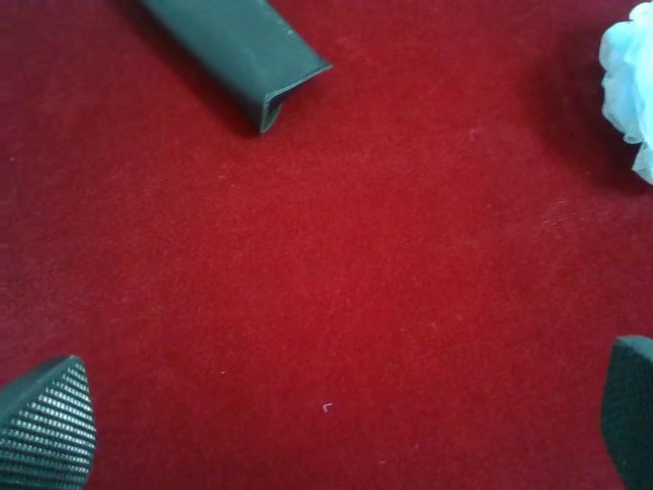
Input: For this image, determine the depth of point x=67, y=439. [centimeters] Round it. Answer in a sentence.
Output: In this image, the depth of point x=67, y=439 is roughly 11 centimeters.
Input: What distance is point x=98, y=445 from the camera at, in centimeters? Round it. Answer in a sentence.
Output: Point x=98, y=445 lies at roughly 36 centimeters from the camera.
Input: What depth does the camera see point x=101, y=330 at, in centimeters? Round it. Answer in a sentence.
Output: The z-distance from the camera to point x=101, y=330 is 39 centimeters.
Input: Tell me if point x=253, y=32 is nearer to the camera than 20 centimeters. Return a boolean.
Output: False
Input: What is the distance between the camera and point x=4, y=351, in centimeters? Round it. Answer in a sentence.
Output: The estimated depth of point x=4, y=351 from the camera is 38 centimeters.
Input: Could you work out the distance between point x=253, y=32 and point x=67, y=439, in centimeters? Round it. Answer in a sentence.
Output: The actual distance between point x=253, y=32 and point x=67, y=439 is close to 37 centimeters.
